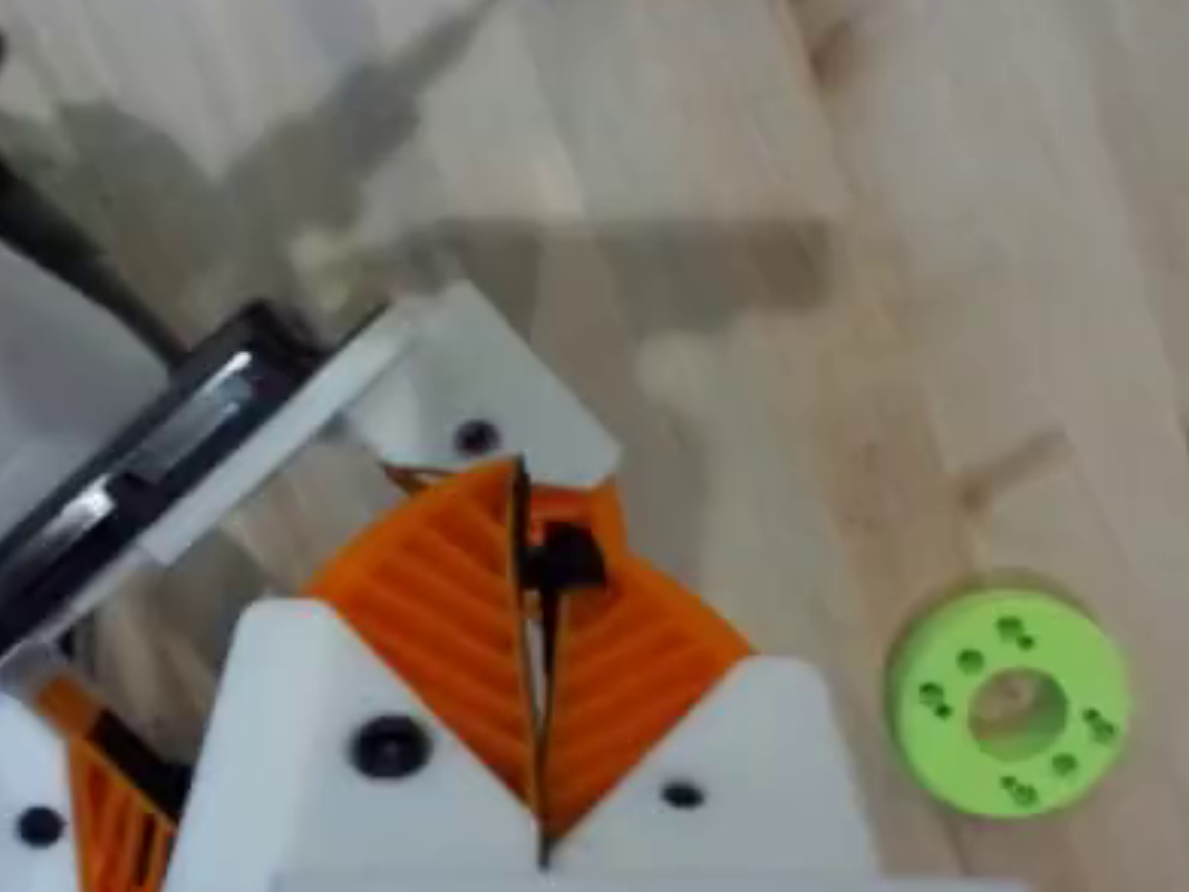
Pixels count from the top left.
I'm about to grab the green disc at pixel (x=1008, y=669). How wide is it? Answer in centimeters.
9.0cm
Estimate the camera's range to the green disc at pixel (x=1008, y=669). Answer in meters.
0.414m
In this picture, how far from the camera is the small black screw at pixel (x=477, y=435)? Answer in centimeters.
24.0cm
